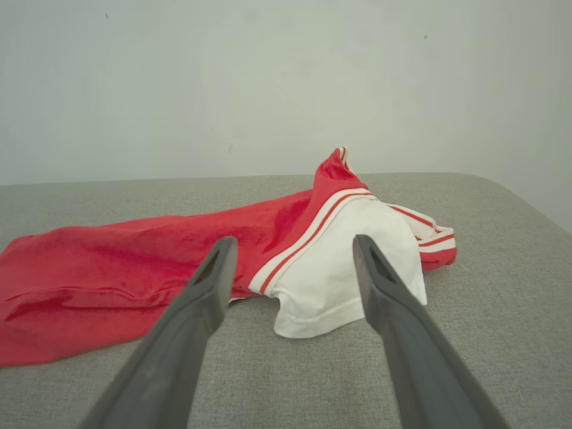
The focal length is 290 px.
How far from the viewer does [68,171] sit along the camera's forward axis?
679mm

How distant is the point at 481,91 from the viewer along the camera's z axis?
1.821ft

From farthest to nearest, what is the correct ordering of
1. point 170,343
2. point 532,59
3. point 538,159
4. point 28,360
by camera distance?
1. point 538,159
2. point 532,59
3. point 28,360
4. point 170,343

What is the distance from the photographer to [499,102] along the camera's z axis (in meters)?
0.562

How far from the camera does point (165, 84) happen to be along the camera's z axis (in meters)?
0.586

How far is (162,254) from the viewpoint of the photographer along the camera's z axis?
9.02 inches

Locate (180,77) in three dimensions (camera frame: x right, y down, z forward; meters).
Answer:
(-0.197, -0.258, 0.579)

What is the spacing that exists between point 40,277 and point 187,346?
0.787ft

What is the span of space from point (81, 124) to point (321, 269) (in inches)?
25.68

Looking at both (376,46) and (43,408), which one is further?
(376,46)

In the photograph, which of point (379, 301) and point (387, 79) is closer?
point (379, 301)

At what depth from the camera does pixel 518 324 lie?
208 mm

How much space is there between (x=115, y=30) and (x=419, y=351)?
69.1 centimetres

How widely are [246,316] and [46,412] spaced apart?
0.140 meters

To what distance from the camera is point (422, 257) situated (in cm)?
23.4

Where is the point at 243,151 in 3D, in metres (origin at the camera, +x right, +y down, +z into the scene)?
(-0.088, -0.134, 0.639)

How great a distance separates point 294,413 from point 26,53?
0.764 meters

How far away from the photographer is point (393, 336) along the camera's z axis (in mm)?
71

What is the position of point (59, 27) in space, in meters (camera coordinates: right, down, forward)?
(-0.405, -0.336, 0.552)

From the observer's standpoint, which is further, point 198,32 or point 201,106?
point 201,106

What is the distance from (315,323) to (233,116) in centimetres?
50.5

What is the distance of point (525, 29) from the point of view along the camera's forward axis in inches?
19.87

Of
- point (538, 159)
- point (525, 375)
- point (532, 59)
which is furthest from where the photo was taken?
point (538, 159)
